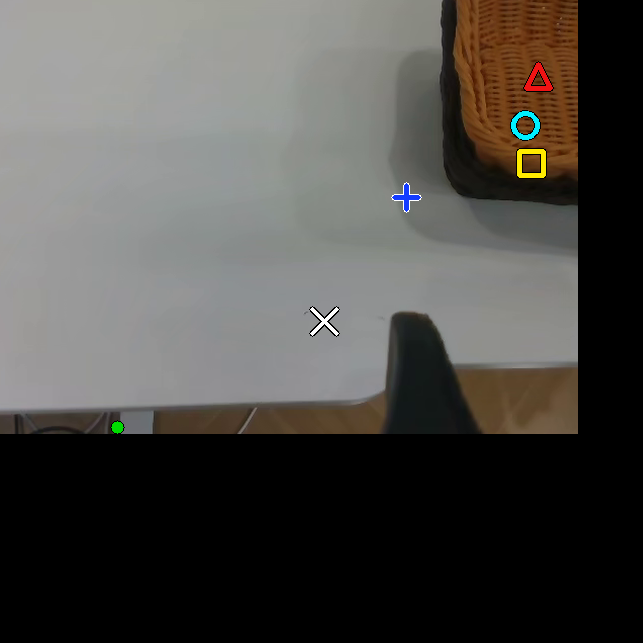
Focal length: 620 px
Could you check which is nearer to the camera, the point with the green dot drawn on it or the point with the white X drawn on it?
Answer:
The point with the white X drawn on it.
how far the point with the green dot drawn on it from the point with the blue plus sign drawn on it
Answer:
About 0.920 metres.
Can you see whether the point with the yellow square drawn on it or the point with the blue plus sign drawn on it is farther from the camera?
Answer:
The point with the blue plus sign drawn on it.
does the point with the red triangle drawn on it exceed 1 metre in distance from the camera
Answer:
No.
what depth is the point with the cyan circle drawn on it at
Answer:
About 0.544 metres.
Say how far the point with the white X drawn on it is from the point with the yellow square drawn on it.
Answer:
About 0.193 metres.
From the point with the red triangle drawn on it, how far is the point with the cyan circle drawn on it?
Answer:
About 0.060 metres.
